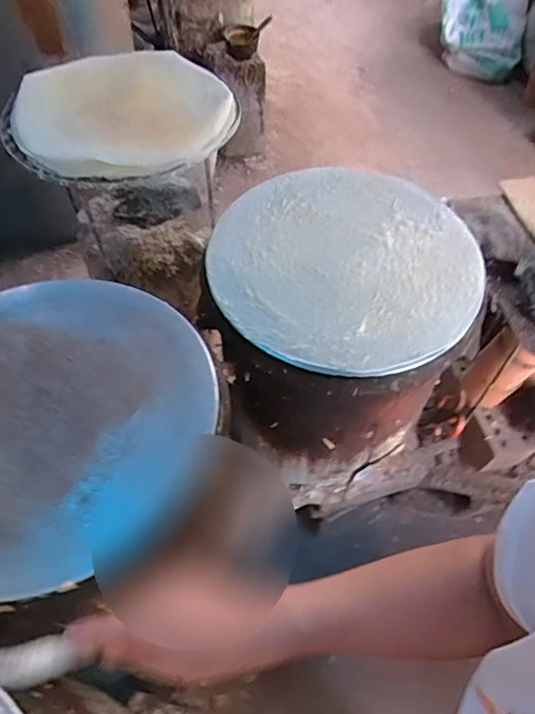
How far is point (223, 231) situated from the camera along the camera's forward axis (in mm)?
757

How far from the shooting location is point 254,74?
2126mm

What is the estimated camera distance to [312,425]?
2.510 ft

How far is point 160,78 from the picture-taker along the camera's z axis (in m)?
0.991

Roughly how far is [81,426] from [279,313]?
0.277 metres

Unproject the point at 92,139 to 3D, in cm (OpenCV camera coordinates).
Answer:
(-29.1, -36.3, 90.4)

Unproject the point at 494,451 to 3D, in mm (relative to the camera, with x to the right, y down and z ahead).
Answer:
(466, 194, 1077)

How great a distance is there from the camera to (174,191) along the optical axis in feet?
3.632

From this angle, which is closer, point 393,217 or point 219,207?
point 393,217

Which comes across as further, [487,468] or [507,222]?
[487,468]

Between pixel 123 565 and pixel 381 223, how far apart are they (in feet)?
1.841

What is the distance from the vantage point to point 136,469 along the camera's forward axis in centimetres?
53.5

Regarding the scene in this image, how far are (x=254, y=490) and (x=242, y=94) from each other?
1693 millimetres

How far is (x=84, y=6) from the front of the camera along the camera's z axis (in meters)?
1.582

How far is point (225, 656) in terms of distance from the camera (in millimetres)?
383

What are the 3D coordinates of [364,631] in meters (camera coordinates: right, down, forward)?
(0.072, 0.202, 0.384)

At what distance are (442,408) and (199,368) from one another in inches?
26.27

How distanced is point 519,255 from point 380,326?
1.244 ft

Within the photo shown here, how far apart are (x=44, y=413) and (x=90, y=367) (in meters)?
0.072

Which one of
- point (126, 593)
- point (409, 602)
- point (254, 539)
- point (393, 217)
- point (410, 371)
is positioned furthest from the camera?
point (254, 539)

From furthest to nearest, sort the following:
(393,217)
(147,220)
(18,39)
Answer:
(18,39) > (147,220) > (393,217)

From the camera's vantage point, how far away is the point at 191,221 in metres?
1.119

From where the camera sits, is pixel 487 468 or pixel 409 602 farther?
pixel 487 468
